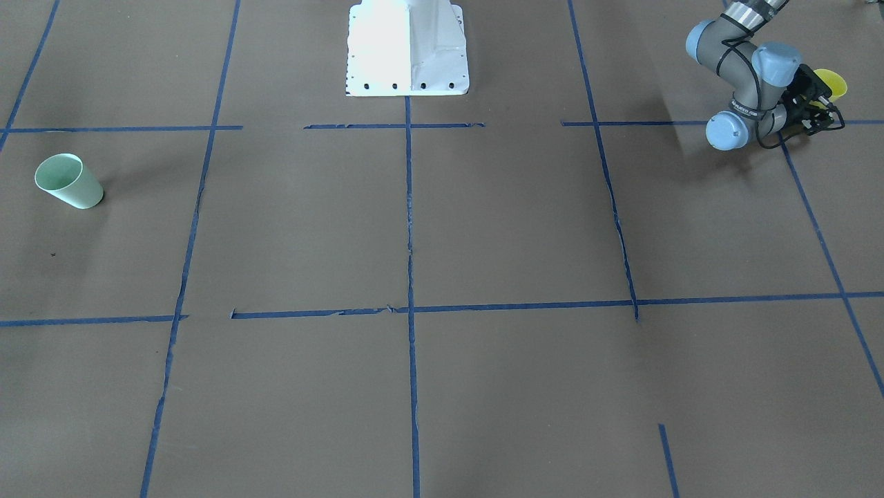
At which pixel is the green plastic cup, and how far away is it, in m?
(65, 176), 0.869 m
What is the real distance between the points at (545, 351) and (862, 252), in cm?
66.5
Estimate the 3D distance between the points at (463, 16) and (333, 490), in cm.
102.0
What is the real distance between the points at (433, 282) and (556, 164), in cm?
35.9
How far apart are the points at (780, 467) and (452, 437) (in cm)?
51.7
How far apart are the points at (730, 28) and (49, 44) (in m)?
1.40
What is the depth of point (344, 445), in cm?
74.4
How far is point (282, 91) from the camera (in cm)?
101.9
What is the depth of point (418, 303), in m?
0.84
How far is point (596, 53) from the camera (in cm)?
111.1
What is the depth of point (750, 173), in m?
0.98
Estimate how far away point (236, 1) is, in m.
1.12
